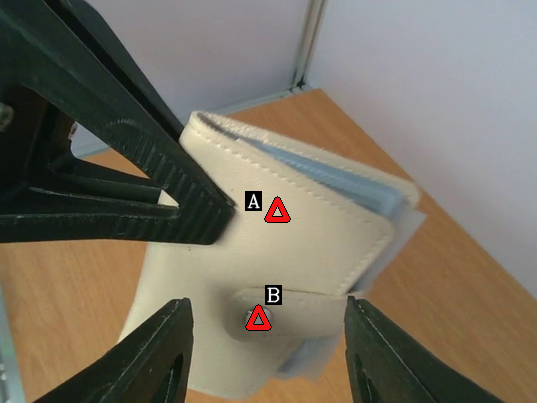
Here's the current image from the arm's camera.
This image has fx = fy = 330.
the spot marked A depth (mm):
97
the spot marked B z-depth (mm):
112
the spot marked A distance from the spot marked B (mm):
40
